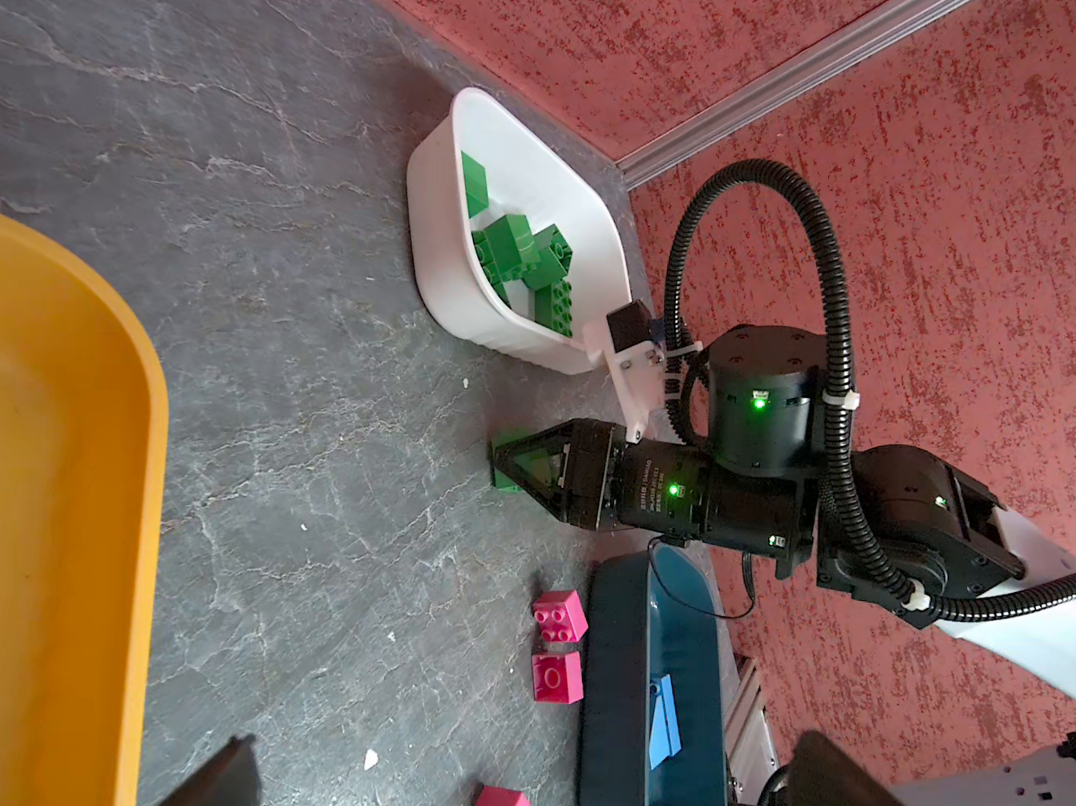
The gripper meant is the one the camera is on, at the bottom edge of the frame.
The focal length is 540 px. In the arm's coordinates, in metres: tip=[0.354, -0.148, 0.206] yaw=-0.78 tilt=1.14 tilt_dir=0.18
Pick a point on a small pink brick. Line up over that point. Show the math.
Small pink brick: at (555, 669)
Going straight down, the gripper lands at: (117, 726)
Gap right in the image ≈ 0.267 m
Gap up in the image ≈ 0.024 m
Image right, in the arm's axes = (cos(yaw), sin(yaw)) = (cos(-0.78), sin(-0.78)) = (0.711, -0.703)
Image up, in the arm's axes = (-sin(yaw), cos(yaw)) = (0.703, 0.711)
Move = gap right × image right + gap up × image up = 0.267 × (0.711, -0.703) + 0.024 × (0.703, 0.711) = (0.207, -0.171) m
New position = tip + move = (0.354, -0.148) + (0.207, -0.171) = (0.561, -0.319) m
Length of the move = √(0.207² + (-0.171)²) = 0.268 m
Lined up already (within 0.02 m)? 0.268 ≥ 0.02, so no
